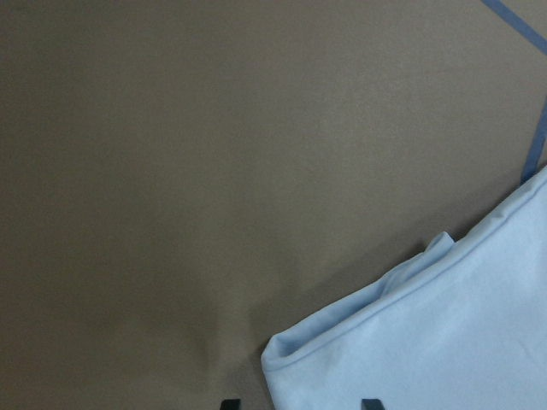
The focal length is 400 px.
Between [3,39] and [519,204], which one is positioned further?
[519,204]

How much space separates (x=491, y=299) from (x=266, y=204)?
0.141 meters

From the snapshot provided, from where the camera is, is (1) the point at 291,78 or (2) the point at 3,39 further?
(1) the point at 291,78

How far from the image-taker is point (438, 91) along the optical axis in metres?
0.228

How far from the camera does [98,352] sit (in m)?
0.160

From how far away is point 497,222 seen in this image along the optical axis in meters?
0.229

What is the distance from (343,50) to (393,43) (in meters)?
0.033

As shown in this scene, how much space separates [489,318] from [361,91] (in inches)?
5.68

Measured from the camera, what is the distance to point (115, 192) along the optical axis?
6.60 inches

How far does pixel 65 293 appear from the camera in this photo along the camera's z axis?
0.158m

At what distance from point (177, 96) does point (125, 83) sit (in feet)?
0.074

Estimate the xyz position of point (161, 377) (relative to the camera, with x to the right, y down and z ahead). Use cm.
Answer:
(-4.7, 7.1, 16.6)

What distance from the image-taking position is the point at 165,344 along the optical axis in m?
0.168

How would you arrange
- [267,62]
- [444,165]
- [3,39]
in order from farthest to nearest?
[444,165]
[267,62]
[3,39]

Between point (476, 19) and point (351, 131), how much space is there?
4.69 inches

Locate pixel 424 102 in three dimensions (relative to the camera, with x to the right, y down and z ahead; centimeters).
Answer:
(8.5, -5.9, 22.4)

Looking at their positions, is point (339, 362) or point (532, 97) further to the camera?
point (532, 97)

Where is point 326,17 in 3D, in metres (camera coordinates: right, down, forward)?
(0.028, -0.100, 0.209)

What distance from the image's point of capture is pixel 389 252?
20.6 cm

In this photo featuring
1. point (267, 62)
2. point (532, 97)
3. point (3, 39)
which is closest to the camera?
point (3, 39)

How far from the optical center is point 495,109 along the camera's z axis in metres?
0.240

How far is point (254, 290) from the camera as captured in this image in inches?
7.17

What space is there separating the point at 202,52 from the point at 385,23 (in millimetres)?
106
